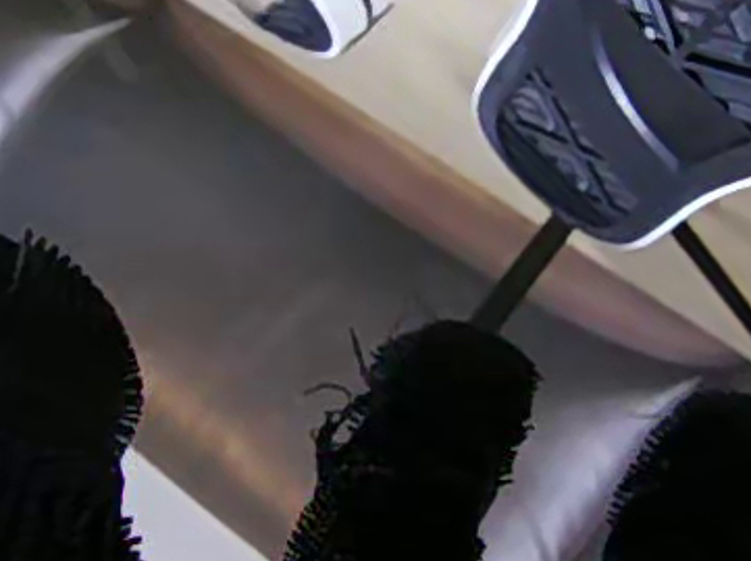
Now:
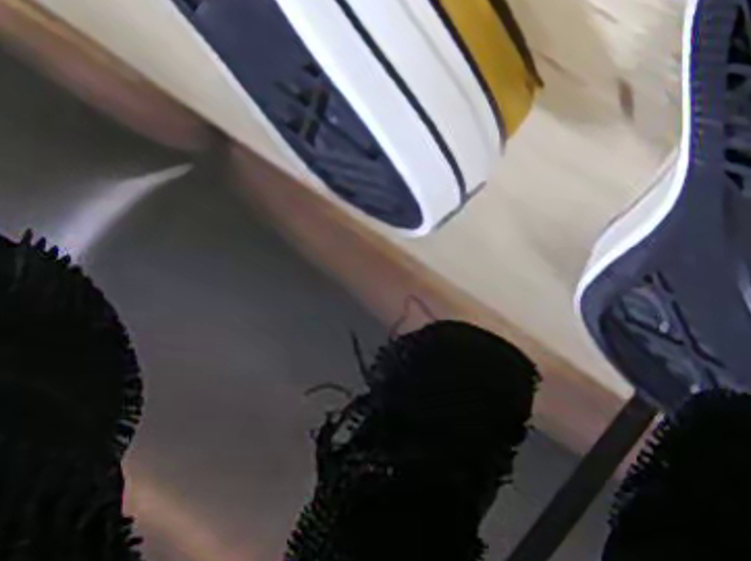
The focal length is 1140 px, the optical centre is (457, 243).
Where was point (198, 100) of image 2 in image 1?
out of view
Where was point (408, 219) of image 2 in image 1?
[318, 40]
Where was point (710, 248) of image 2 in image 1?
[573, 34]
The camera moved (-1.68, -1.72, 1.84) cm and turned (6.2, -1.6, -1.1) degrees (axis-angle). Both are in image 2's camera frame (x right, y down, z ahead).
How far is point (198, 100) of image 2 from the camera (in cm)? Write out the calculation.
In image 1: out of view, so can't triangulate
Depth ≈ 66.7 cm
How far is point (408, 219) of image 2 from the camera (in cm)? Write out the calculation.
In image 1: (318, 40)
Lens distortion: small
With the camera's turn undone = (318, 40) rotated by (-6.2, 1.6, 1.1) degrees = (355, 163)
Disparity in y = 163 - 219 = -56 px
Pixels from centre = 163 - 243 = -80 px
Depth = (focal length · move down - pixels from centre · move ahead) / disparity = (1140 · (-1.72) - (-80) · 1.84) / (-56) = (-1960.8 - (-147.2)) / (-56) = -1813.6 / (-56) = 32.4 cm
